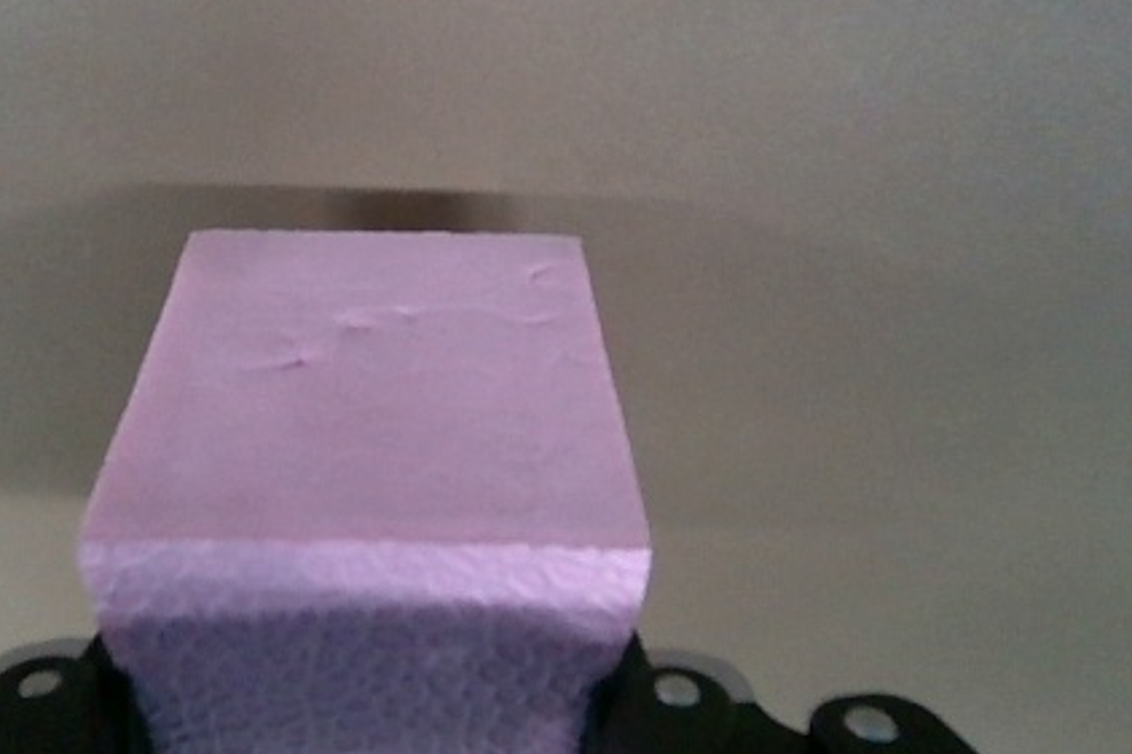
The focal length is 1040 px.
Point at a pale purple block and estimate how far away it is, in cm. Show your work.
Position in the image: (366, 548)
Endpoints: (81, 541), (647, 548)
Span in pixels = √((647 − 81)² + (548 − 541)²) = 566 px
Physical span ≈ 5.8 cm
Distance from the camera = focal length × physical span ÷ span in pixels = 1040 × 5.8 ÷ 566 = 10.7 cm
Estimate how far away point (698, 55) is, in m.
0.168
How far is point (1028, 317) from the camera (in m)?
0.191
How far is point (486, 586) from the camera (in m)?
0.108
